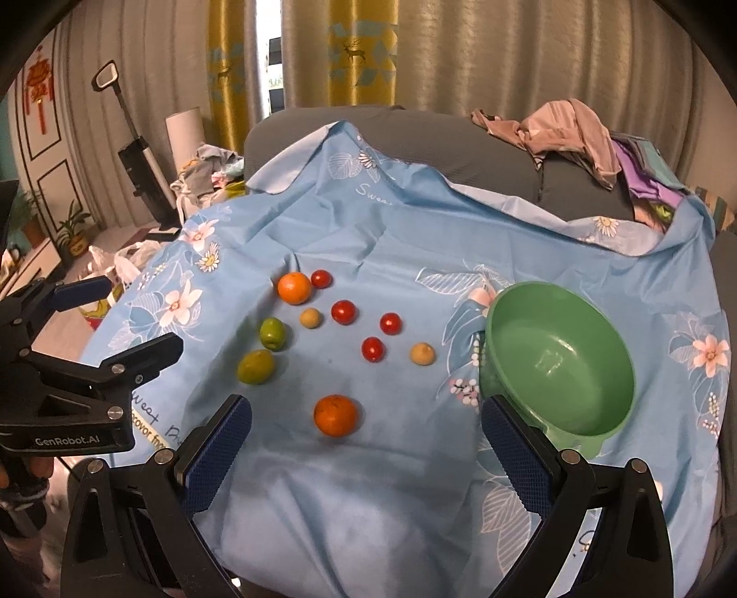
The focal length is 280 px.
The cloth at x=369, y=483 — depth (centimeters)? Just the number.
Answer:
22.1
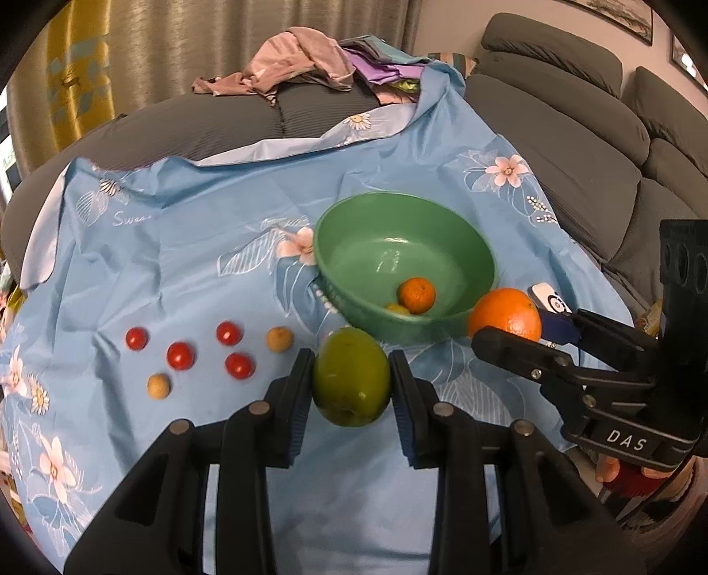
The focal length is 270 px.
The green apple at x=351, y=376 — depth (centimeters)? Just the number.
Answer:
9.5
